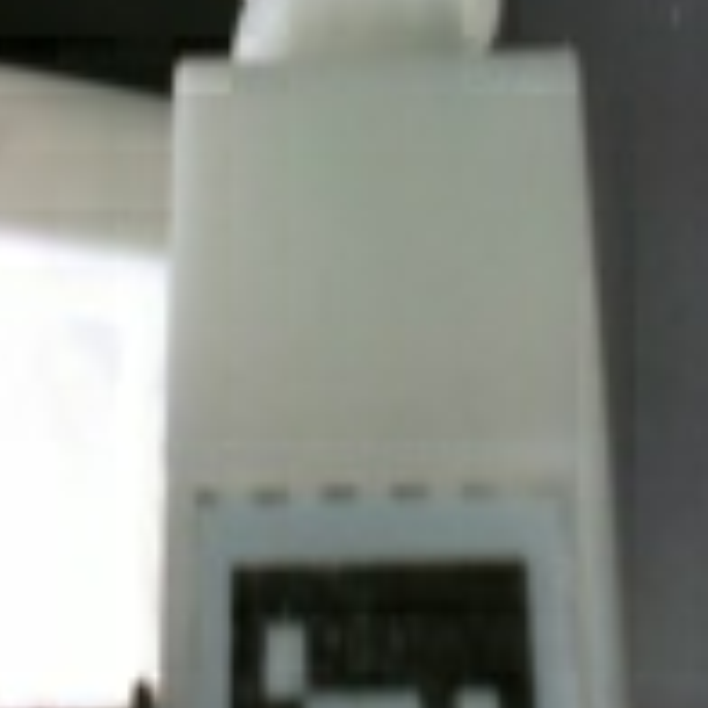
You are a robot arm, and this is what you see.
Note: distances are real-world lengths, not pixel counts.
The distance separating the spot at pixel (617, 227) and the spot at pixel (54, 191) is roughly 9.3 cm.
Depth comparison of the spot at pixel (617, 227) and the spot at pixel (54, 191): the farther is the spot at pixel (617, 227).
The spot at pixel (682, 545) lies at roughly 21.0 cm from the camera.
